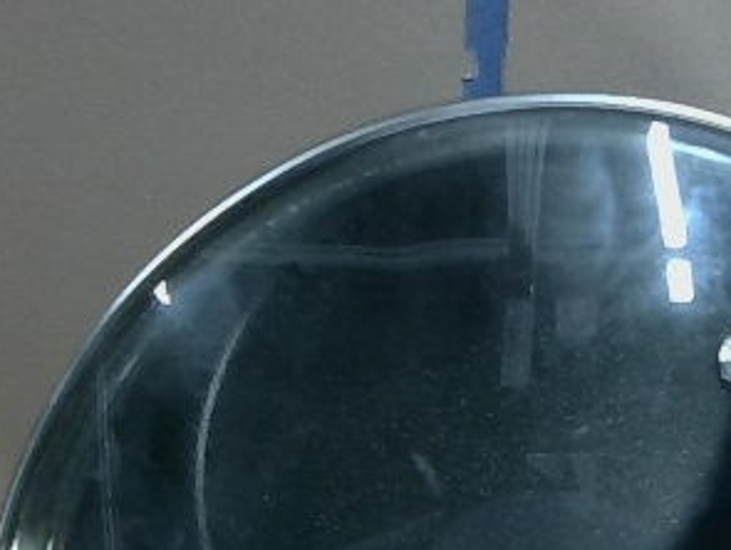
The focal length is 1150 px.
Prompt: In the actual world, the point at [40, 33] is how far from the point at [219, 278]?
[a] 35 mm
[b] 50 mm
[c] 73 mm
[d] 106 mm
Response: c

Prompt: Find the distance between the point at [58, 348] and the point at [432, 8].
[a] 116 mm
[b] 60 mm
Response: a

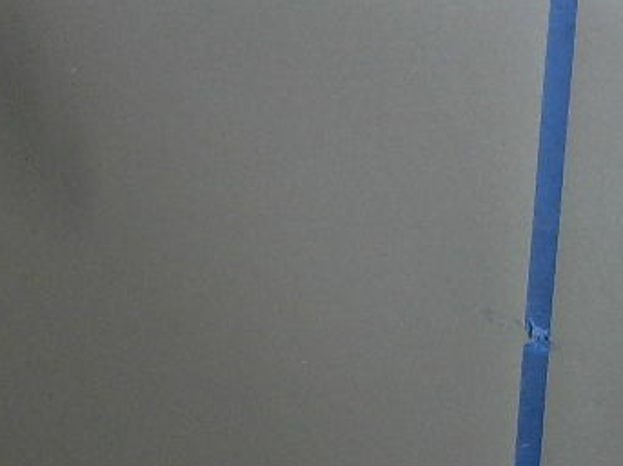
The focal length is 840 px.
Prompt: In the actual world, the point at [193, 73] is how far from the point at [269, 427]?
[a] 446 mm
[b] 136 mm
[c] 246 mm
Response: b

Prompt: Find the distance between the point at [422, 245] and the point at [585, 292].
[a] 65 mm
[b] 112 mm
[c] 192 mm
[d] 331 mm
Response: a

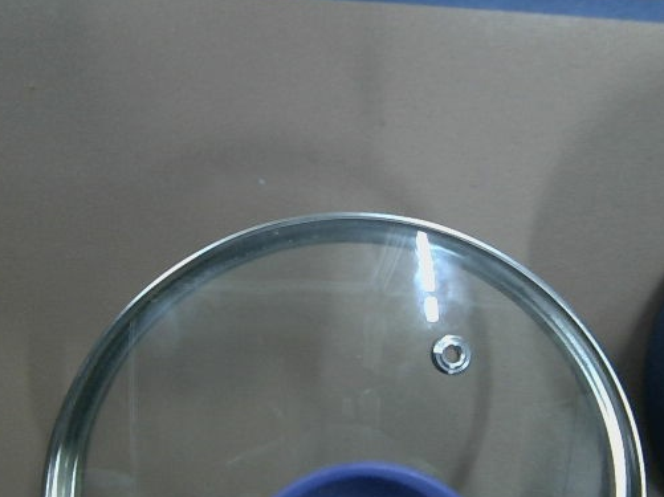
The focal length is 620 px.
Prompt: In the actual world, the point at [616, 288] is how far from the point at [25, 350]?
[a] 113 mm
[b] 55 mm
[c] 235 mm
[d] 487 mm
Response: c

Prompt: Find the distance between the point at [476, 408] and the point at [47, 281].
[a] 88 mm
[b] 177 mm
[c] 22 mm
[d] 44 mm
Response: b

